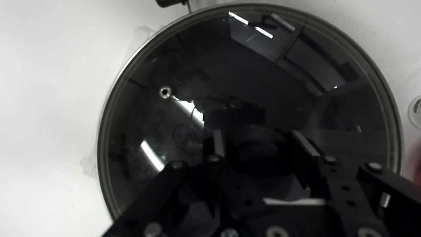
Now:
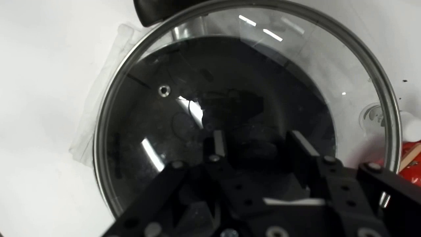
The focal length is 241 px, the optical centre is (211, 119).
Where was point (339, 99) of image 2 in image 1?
hidden
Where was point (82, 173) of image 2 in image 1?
[93, 190]
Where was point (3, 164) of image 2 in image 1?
[12, 181]
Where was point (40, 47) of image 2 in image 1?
[58, 55]
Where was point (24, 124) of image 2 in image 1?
[36, 136]
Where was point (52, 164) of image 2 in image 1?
[61, 180]
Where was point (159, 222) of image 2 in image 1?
on the gripper
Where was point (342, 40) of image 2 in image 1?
moved
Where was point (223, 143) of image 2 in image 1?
on the gripper
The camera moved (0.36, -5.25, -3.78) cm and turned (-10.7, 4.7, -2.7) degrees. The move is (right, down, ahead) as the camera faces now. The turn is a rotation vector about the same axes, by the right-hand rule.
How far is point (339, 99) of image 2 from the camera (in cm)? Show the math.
In image 1: hidden, so can't triangulate
Depth ≈ 33.2 cm
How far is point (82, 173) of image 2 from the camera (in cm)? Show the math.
In image 1: (93, 190)
Lens distortion: small
Corrected for the turn = (93, 190) rotated by (10.7, -4.7, 2.7) degrees = (70, 139)
Shift in y = 139 - 173 = -34 px
Pixels from centre = 139 - 119 = 20 px
Depth = (focal length × move down - pixels from centre × move ahead) / shift = (241 × (-5.25) - 20 × (-3.78)) / (-34) = (-1265.25 - (-75.6)) / (-34) = -1189.65 / (-34) = 35.0 cm
